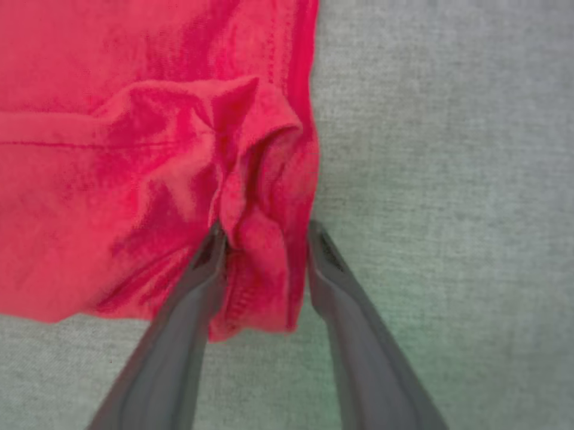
[request] Estimate depth: the spot at pixel x=279, y=286. Report lengths in cm. Round it. Leave out the unit.
[reply] 10
[request] Determine the distance from the spot at pixel x=279, y=286 to the spot at pixel x=537, y=39. Report lengths in cm. Round it. Leave out the unit.
[reply] 12
[request] Guess how far the spot at pixel x=537, y=39 is from the lens. Report lengths in cm. Round it. Leave out the unit.
[reply] 10
[request] What is the distance between the camera and the spot at pixel x=342, y=16? Report lengths in cm. Round it. Leave out the unit.
[reply] 9
[request] Give the depth of the spot at pixel x=324, y=225 relative to the camera. Report lengths in cm. Round it. Leave out the unit.
[reply] 10
[request] how far away is the spot at pixel x=271, y=360 from the camera in this shot
Report lengths in cm. Round it. Leave out the unit.
[reply] 10
[request] How far is the spot at pixel x=324, y=225 to the spot at pixel x=335, y=116? Report lengths in cm. Round it. Leave out the unit.
[reply] 4
